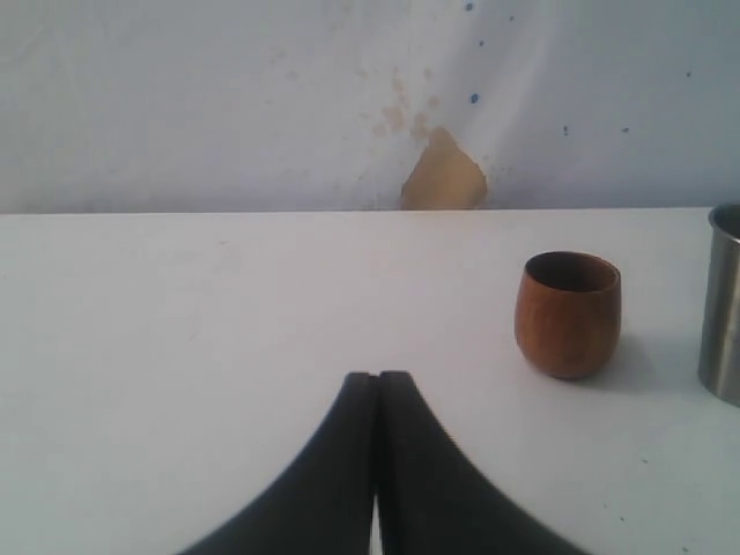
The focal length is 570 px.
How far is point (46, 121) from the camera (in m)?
0.701
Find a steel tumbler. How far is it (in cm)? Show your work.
Position in the image: (724, 306)
Opposite edges: (719, 206), (719, 398)
Span in the image = 398 − 206 = 192 px
Actual span ≈ 13.1 cm
Depth = focal length × actual span / span in the image = 570 × 13.1 / 192 = 38.9 cm
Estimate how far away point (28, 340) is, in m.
0.493
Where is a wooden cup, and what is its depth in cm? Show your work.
Position in the image: (568, 313)
Opposite edges: (568, 252), (568, 379)
Span in the image = 379 − 252 = 127 px
Actual span ≈ 9.3 cm
Depth = focal length × actual span / span in the image = 570 × 9.3 / 127 = 41.7 cm
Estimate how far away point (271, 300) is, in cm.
53.2
